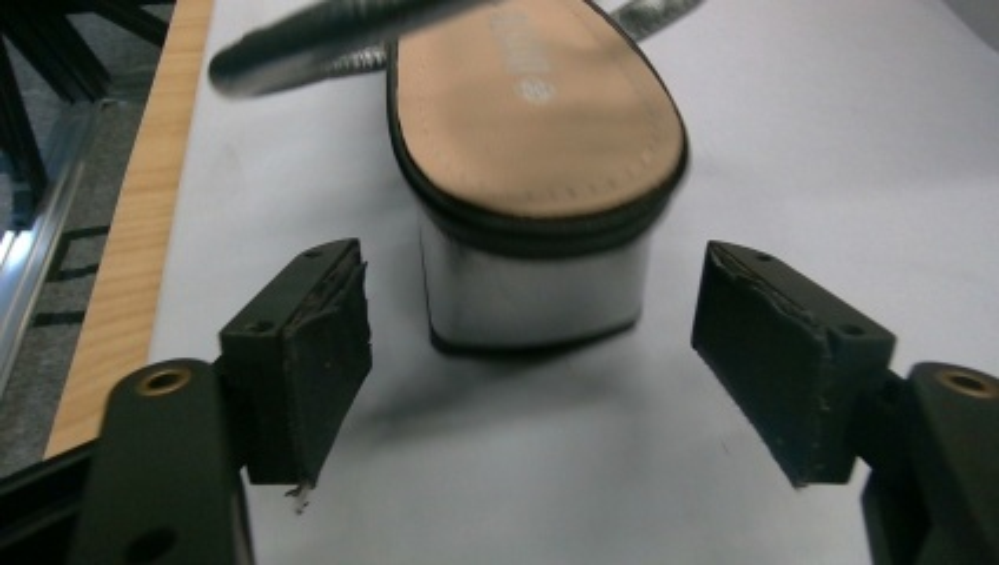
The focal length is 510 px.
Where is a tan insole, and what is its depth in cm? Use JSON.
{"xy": [538, 121], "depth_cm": 9.6}
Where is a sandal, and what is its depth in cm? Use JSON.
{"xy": [543, 170], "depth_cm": 9.0}
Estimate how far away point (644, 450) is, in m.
0.111
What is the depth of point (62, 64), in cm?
95.2
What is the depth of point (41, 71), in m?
0.945
